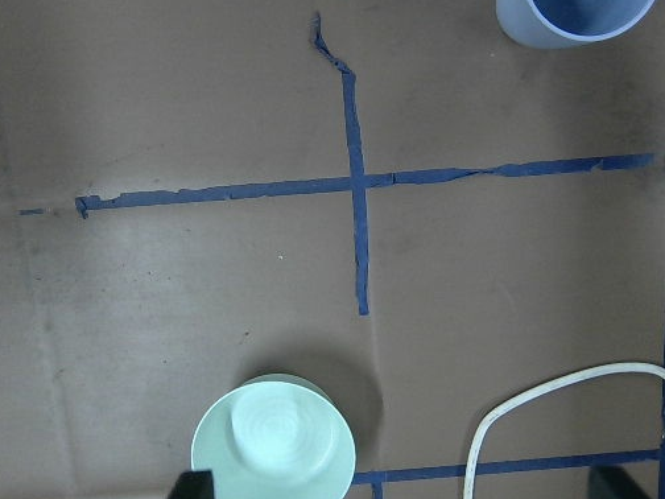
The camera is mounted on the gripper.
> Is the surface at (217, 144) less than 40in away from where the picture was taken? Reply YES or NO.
YES
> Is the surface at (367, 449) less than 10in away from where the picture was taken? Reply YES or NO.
NO
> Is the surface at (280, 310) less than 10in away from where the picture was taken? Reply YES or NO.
NO
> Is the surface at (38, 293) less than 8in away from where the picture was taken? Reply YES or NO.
NO
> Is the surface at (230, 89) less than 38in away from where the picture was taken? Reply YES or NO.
YES
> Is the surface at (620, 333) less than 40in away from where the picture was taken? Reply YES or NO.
YES
